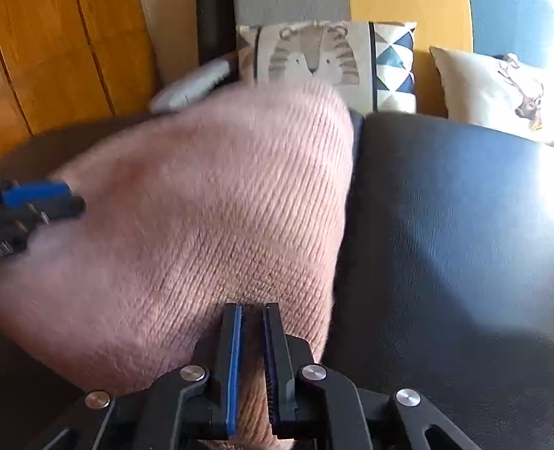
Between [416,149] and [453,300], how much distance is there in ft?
0.71

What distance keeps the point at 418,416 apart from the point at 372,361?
123 millimetres

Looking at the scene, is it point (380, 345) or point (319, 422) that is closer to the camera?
point (319, 422)

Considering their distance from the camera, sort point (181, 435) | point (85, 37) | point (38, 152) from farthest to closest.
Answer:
point (85, 37), point (38, 152), point (181, 435)

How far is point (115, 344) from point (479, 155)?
1.399 feet

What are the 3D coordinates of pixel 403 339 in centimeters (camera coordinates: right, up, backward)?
(8.4, -7.3, -17.8)

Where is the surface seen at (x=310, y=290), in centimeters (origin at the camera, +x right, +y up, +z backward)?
(1.5, -2.8, -12.8)

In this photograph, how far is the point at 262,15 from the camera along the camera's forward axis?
79.2 cm

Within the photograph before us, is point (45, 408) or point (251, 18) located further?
point (251, 18)

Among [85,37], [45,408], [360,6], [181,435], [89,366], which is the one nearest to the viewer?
[181,435]

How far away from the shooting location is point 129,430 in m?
0.06

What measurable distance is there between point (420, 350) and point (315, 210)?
117mm

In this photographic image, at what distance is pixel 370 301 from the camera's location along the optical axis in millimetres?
204

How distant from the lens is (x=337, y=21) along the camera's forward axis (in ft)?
2.39

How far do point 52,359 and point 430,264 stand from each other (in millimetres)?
265

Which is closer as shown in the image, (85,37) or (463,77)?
(463,77)

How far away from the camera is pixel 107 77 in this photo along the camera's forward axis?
990 mm

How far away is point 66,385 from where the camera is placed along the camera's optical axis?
16.4 centimetres

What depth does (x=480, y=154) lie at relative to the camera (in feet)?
1.09

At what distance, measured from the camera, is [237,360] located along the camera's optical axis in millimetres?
85

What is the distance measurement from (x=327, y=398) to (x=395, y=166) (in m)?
0.30

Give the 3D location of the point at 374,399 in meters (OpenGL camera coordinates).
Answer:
(0.027, -0.046, -0.070)

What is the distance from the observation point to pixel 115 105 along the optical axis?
1.07 meters
